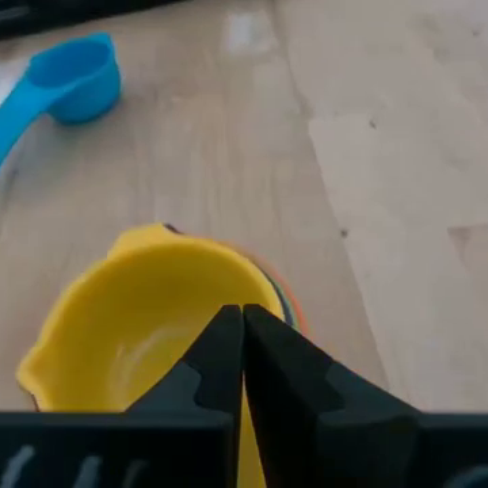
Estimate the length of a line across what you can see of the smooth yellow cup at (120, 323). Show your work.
Physical span ≈ 7.3 cm
Edges: (19, 381), (240, 255)
Span in the image = √((240 − 19)² + (381 − 255)²) = 254 px
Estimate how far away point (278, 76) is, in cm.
29.8
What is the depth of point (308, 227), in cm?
21.4
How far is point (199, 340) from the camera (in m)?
0.083
